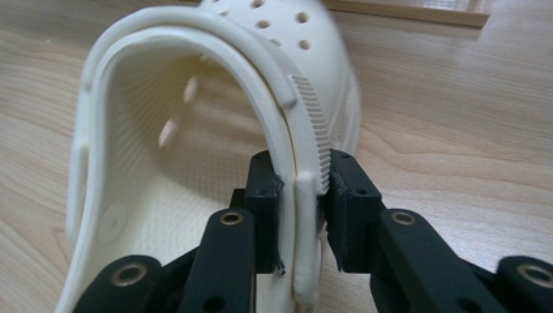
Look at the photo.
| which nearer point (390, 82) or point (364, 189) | point (364, 189) |
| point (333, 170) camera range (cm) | 8.7 |
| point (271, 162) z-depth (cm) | 9.2 |
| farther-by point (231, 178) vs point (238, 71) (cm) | 9.2 |
